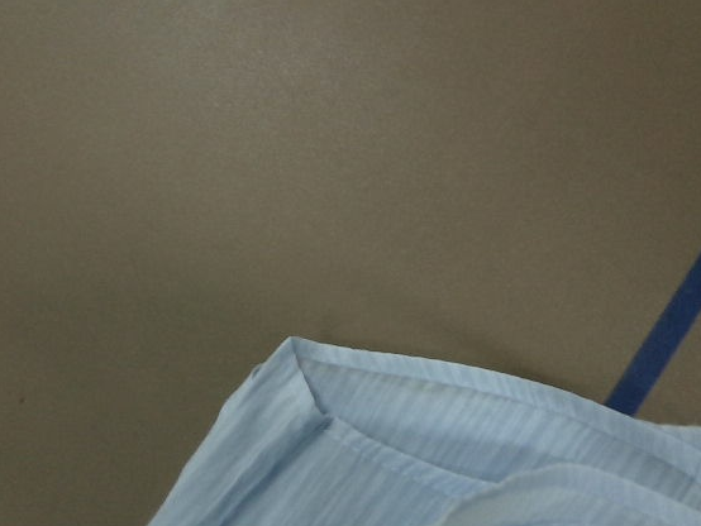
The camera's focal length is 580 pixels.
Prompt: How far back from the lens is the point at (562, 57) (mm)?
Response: approx. 210 mm

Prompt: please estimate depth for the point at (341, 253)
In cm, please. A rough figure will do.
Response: approx. 22 cm

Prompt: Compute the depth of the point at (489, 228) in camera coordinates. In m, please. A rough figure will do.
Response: approx. 0.21 m

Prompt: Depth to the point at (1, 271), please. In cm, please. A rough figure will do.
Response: approx. 24 cm

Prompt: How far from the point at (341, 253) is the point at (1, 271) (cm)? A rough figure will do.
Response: approx. 14 cm

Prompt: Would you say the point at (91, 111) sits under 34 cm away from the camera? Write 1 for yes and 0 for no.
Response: 1

